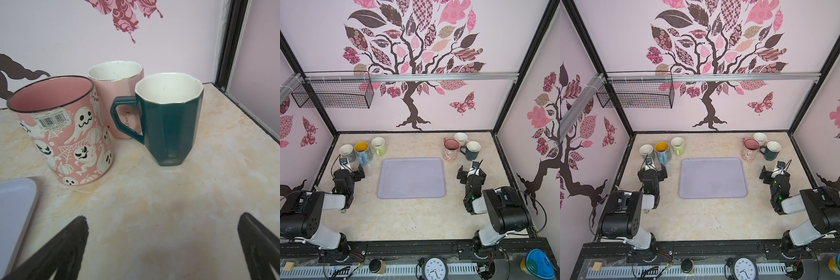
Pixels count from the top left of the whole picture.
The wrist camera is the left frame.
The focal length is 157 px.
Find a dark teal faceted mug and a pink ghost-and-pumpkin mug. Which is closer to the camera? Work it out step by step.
Dark teal faceted mug: pixel (170, 130), depth: about 19.8 cm
Pink ghost-and-pumpkin mug: pixel (66, 140), depth: about 17.7 cm
Compare the depths: 17.7 < 19.8
Closer to the camera: pink ghost-and-pumpkin mug
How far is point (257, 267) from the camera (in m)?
0.08
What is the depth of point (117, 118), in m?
0.22
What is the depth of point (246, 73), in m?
0.43
